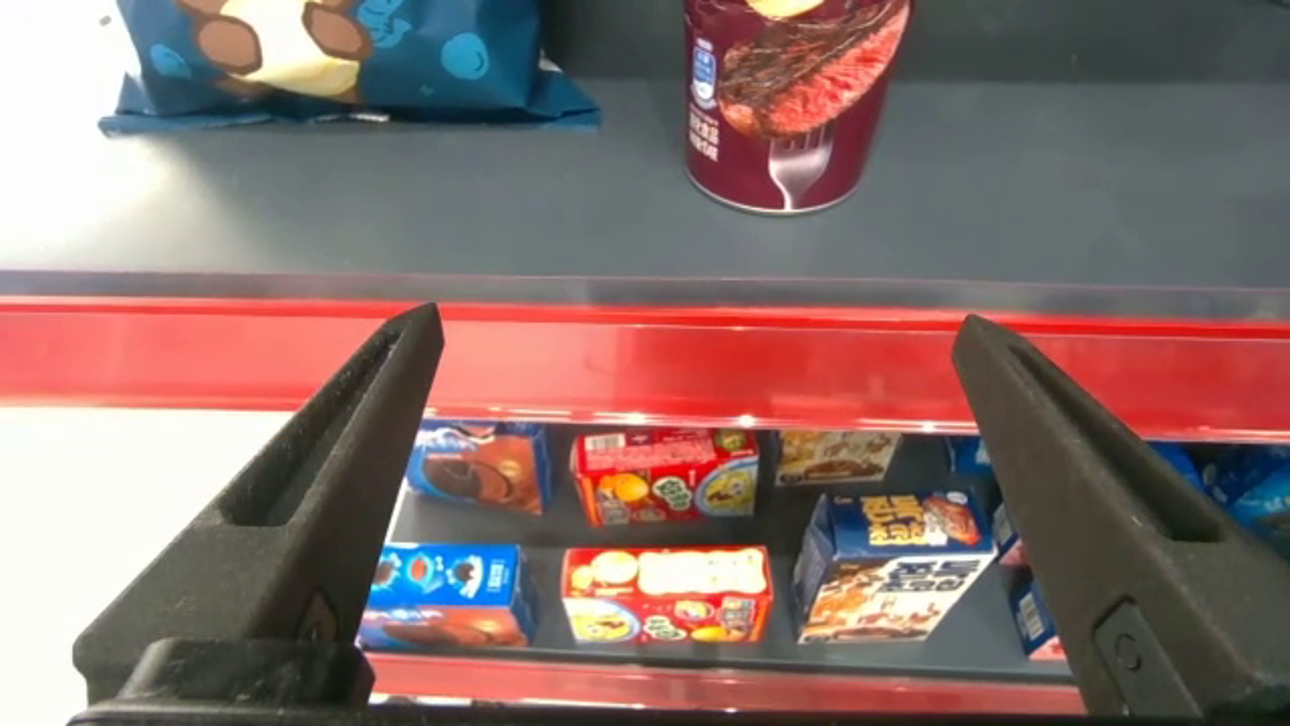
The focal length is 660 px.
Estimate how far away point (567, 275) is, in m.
0.20
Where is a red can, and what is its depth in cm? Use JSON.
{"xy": [791, 57], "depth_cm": 18.5}
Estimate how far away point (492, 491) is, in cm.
55.0
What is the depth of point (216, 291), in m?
0.21
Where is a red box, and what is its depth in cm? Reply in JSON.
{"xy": [682, 593], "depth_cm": 44.9}
